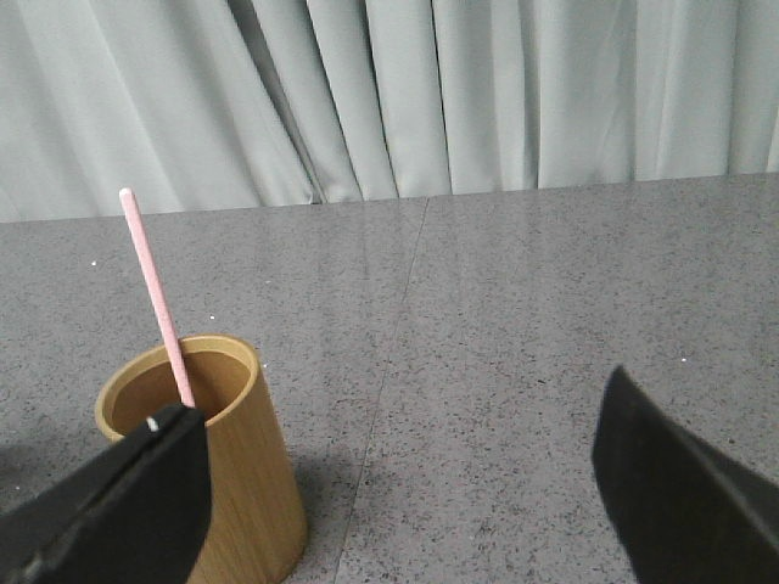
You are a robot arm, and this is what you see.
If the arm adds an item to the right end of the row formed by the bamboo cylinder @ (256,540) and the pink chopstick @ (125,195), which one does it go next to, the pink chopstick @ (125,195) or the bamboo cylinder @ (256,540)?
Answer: the bamboo cylinder
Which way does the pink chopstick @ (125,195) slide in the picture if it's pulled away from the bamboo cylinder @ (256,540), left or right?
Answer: left
